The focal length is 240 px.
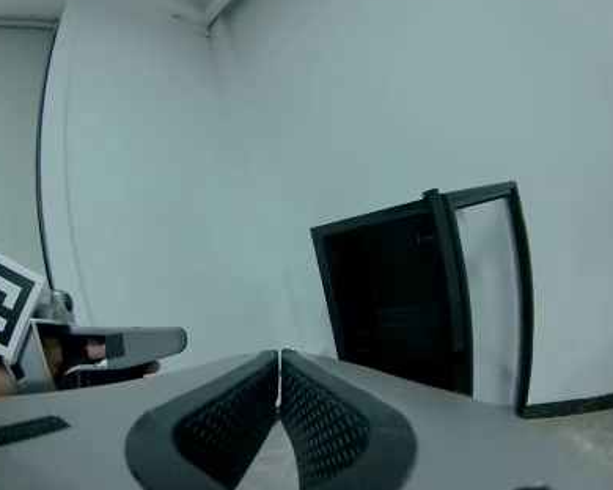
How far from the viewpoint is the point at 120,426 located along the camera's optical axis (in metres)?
0.042

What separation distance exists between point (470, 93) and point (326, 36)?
74.3 centimetres

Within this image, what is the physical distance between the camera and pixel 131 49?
0.827 metres

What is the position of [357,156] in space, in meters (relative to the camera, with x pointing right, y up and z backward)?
(0.229, 0.386, -0.998)

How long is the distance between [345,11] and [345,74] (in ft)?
1.215

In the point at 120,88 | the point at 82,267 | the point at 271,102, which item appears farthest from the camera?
the point at 271,102

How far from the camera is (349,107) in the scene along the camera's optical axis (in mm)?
974

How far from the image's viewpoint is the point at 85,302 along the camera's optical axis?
63.6 cm

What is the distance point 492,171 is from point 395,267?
1.669ft

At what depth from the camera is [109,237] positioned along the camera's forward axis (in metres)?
0.738

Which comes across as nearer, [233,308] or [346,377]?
[346,377]

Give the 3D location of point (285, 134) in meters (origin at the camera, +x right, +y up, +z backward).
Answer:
(-0.104, 0.578, -1.158)

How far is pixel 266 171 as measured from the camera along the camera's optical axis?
1249 mm

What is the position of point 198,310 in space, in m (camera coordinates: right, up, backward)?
(-0.482, -0.303, -0.999)

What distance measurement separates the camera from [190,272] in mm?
997

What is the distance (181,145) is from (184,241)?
0.495 metres

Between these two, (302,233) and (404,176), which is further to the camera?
(302,233)

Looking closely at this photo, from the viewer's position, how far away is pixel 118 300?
73.6cm

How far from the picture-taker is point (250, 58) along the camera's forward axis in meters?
1.192

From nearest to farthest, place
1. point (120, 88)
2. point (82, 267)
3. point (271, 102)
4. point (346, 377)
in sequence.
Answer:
point (346, 377) → point (82, 267) → point (120, 88) → point (271, 102)

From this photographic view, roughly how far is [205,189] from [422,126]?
1.033 m

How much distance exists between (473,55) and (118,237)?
5.097 feet

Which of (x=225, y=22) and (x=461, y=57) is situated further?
(x=225, y=22)
